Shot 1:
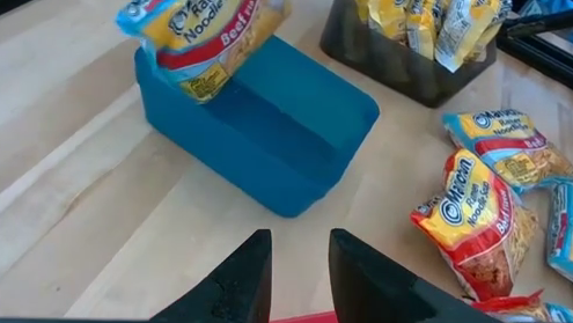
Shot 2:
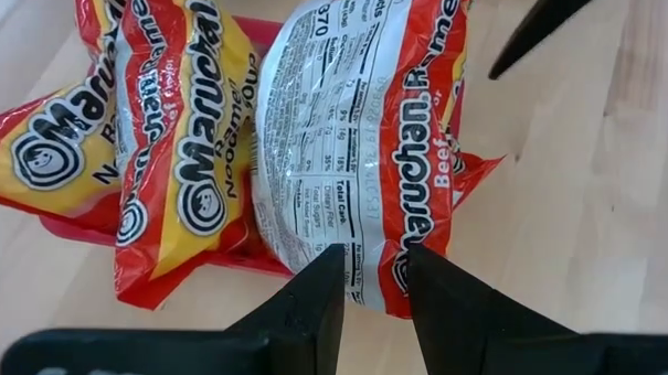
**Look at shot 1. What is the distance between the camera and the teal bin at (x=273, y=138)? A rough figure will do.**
approx. 362 millimeters

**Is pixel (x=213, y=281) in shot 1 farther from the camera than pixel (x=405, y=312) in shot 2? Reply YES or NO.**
NO

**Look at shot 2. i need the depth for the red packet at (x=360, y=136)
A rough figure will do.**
approx. 107 millimeters

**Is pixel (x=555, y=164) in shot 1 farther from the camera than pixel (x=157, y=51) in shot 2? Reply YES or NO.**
YES

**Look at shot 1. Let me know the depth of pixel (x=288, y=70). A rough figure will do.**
approx. 373 millimeters

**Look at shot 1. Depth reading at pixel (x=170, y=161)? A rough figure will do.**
approx. 315 millimeters

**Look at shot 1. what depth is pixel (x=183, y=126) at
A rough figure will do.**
approx. 299 millimeters

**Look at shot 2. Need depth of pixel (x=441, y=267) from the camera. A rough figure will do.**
approx. 86 millimeters

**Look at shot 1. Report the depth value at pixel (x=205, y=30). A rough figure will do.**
approx. 261 millimeters

